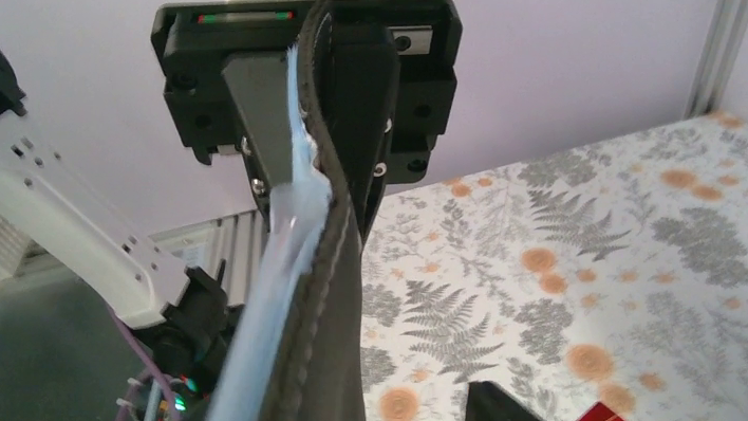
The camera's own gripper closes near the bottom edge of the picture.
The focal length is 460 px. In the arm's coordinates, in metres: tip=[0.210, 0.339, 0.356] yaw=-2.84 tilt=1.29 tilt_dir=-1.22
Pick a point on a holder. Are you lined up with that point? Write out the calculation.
Holder: pixel (313, 347)
Where the gripper would land, going straight down: (363, 406)
Error right in the picture ≈ 0.003 m
Error up in the picture ≈ -0.017 m, ignoring height (the point only appears above the landing spot because of the viewpoint)
Picture right, in the arm's axes = (cos(yaw), sin(yaw)) = (cos(-2.84), sin(-2.84)) = (-0.955, -0.297)
Picture up, in the arm's axes = (-sin(yaw), cos(yaw)) = (0.297, -0.955)
Move = error right · picture right + error up · picture up = 0.003 · (-0.955, -0.297) + (-0.017) · (0.297, -0.955) = (-0.008, 0.015) m
Target = tip + move = (0.210, 0.339) + (-0.008, 0.015) = (0.202, 0.354) m
Length of the move = √((-0.008)² + 0.015²) = 0.017 m
Lined up (within 0.02 m)? 0.017 < 0.02, so yes
